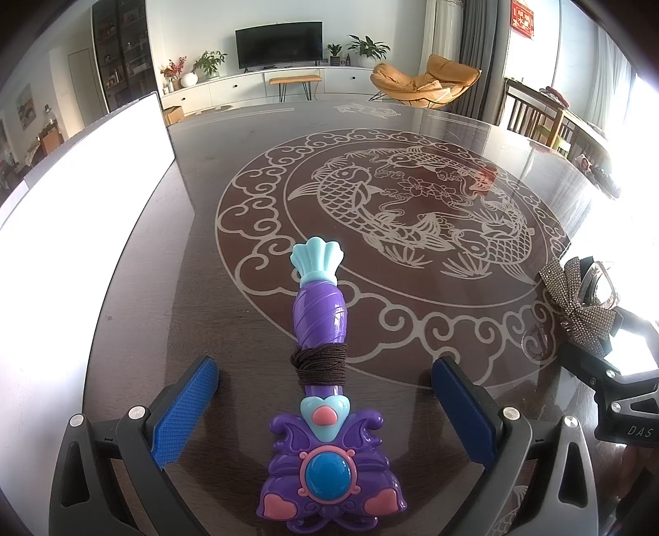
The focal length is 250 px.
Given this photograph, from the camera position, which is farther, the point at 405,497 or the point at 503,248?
the point at 503,248

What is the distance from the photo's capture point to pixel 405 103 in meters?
1.490

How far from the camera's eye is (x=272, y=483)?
7.1 cm

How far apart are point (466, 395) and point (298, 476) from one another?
0.218ft

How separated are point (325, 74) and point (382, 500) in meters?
2.951

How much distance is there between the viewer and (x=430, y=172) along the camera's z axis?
232mm

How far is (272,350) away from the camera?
123 millimetres

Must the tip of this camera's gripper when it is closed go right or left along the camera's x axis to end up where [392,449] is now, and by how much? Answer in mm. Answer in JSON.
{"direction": "right", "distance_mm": 31}

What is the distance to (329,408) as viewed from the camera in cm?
8.3

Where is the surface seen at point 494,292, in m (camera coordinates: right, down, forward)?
(0.114, 0.004, 0.143)

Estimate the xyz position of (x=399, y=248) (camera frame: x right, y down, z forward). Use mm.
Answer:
(51, -25, 164)

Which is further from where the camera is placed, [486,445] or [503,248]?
[503,248]

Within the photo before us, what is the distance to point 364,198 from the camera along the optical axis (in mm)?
198

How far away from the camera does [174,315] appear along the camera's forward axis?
0.133 meters

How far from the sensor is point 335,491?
0.066 metres

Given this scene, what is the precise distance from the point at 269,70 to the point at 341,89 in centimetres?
79.8

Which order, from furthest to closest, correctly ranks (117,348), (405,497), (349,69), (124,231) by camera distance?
(349,69) → (124,231) → (117,348) → (405,497)

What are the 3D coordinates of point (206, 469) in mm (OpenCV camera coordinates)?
(-54, 84, 85)

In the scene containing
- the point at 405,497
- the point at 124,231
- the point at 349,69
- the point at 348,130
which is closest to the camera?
the point at 405,497

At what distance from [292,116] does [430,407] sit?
1.381 feet

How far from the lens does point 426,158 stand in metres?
0.253

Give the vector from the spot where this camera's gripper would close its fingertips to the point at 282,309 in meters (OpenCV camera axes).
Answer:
(-0.022, -0.022, 0.006)

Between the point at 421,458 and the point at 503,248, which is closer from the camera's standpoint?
the point at 421,458

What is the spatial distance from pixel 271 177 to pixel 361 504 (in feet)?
0.799

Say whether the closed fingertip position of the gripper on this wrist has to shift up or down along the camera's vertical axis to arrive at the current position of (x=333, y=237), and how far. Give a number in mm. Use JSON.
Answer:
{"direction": "up", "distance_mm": 68}

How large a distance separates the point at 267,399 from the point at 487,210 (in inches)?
9.40

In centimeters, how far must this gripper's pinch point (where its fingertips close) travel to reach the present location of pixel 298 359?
3.7
